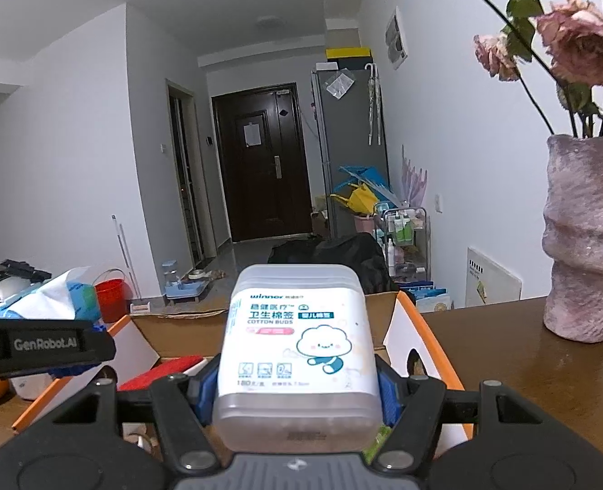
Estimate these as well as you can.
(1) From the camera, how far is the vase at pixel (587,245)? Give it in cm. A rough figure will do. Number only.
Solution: 27
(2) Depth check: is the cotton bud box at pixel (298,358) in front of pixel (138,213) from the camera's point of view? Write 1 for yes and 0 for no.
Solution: 1
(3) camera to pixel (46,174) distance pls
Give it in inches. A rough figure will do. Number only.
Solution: 94
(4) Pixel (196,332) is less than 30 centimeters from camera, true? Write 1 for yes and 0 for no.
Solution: 0
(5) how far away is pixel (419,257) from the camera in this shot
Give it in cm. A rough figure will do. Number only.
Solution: 186
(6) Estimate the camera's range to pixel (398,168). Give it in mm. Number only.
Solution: 2412
